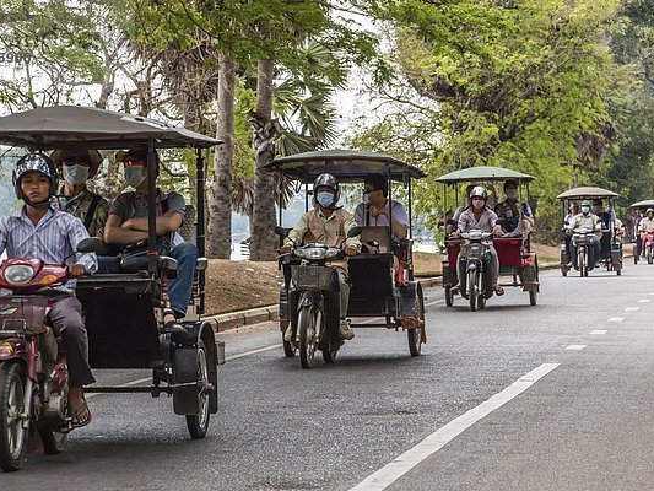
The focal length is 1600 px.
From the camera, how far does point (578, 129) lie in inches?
1773

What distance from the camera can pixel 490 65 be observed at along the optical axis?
43589 millimetres

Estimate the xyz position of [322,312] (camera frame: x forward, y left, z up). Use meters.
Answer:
(15.16, 0.05, -0.63)

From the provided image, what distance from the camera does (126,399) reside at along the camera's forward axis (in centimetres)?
1277

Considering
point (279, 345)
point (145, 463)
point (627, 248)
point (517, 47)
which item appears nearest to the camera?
point (145, 463)

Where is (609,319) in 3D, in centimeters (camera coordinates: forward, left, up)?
(2174, -383, -101)

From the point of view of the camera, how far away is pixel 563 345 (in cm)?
1741

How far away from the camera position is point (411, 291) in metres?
16.3

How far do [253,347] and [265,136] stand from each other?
1317 cm

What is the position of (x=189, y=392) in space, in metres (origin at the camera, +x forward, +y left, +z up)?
(9.89, 0.85, -0.91)

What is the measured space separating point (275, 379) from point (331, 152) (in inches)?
131

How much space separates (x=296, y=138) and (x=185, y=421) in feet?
94.7

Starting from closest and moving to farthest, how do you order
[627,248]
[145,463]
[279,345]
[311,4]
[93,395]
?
[145,463]
[93,395]
[279,345]
[311,4]
[627,248]

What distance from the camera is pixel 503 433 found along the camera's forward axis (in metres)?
10.2

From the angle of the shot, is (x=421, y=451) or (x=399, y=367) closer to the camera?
(x=421, y=451)

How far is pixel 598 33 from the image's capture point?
44.4 meters

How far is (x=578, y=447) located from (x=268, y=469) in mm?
1962

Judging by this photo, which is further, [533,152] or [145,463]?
[533,152]

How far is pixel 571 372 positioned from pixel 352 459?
5.56 m

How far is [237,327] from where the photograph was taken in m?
21.6

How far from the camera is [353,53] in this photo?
25.2m

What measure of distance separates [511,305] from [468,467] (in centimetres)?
1745

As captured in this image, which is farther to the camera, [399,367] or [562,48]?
[562,48]
